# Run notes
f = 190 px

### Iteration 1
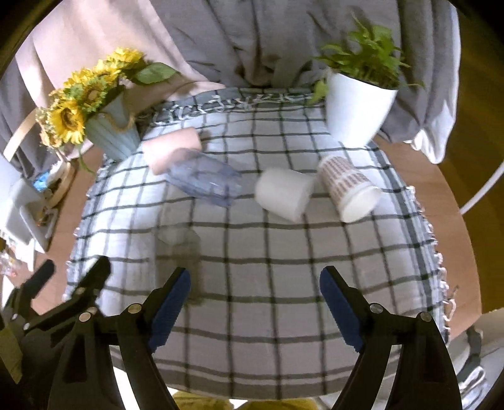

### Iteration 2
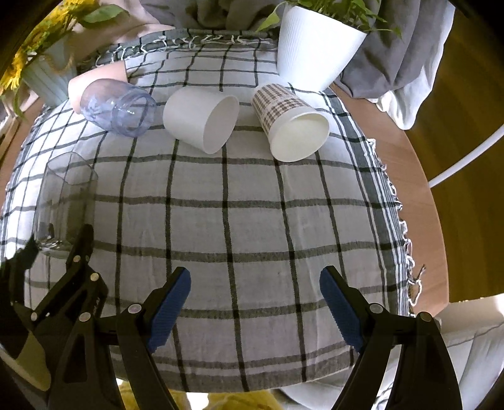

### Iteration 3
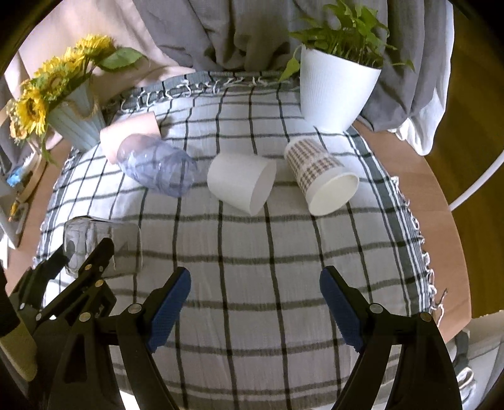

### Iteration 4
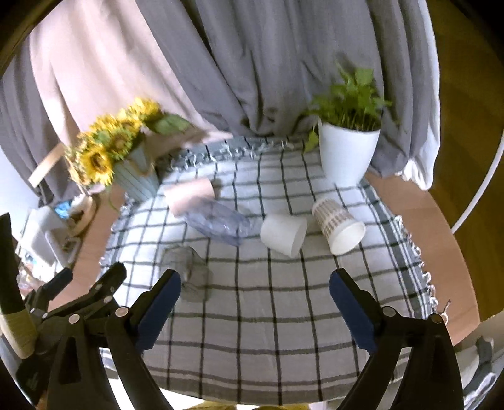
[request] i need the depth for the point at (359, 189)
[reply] approximately 0.413 m
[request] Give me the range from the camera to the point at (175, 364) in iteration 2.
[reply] approximately 0.131 m
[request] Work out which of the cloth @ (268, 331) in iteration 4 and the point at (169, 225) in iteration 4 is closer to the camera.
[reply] the cloth @ (268, 331) in iteration 4
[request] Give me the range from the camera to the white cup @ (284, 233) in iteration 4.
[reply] approximately 0.302 m
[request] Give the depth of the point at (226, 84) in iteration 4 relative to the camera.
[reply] approximately 0.399 m
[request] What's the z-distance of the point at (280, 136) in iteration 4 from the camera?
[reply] approximately 0.532 m
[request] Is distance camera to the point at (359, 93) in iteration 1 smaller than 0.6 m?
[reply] yep
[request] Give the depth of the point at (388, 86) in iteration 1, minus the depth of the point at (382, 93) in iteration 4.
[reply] -0.086 m
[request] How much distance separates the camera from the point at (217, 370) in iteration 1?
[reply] approximately 0.187 m
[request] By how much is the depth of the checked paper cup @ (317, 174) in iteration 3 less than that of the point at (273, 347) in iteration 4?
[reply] 0.039 m
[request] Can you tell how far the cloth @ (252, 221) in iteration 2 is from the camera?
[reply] approximately 0.190 m
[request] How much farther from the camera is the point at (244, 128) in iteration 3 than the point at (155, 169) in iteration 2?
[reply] 0.131 m
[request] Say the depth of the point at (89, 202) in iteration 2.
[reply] approximately 0.164 m
